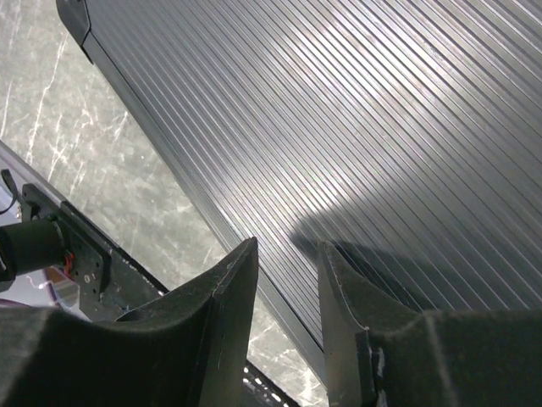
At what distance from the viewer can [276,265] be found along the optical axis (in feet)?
0.55

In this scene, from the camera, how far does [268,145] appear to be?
0.16 metres

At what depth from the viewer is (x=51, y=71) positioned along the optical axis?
0.46 metres

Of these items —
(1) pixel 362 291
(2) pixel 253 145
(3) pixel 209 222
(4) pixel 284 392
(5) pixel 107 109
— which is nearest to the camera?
(1) pixel 362 291

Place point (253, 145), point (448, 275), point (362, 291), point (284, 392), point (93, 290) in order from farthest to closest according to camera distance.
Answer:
point (93, 290), point (284, 392), point (253, 145), point (448, 275), point (362, 291)

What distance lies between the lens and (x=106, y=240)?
450 millimetres

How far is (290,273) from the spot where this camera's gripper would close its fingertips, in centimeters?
1.8

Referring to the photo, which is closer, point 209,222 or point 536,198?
point 536,198

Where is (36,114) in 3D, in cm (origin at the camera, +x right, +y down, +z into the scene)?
(-30.1, -11.5, 49.6)

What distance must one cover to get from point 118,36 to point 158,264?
0.803 feet

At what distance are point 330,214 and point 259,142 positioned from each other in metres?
0.05

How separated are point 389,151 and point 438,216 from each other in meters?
0.03

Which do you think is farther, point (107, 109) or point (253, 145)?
point (107, 109)

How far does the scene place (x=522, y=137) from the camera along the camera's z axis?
103 mm

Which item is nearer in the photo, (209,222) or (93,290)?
(209,222)

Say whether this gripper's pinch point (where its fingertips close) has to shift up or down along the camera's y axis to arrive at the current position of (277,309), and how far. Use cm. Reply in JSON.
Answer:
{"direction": "down", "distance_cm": 3.1}

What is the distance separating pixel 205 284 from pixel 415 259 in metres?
0.07

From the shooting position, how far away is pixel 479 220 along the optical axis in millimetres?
113

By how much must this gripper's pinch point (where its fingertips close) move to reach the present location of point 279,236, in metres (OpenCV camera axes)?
(-0.003, -0.003, 0.014)

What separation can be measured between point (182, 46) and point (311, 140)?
0.09 m

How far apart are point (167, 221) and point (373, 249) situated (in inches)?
10.81

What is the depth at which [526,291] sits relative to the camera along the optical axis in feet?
0.35

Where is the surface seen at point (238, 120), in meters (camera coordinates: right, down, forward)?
(-0.014, -0.037, 0.168)

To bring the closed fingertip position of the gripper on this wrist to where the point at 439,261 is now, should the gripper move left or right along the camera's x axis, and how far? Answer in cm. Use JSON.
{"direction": "right", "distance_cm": 5.1}

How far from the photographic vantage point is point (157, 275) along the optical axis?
40.0 cm

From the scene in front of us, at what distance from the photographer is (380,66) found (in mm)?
126

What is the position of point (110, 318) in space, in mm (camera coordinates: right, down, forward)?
(-198, 142, 471)
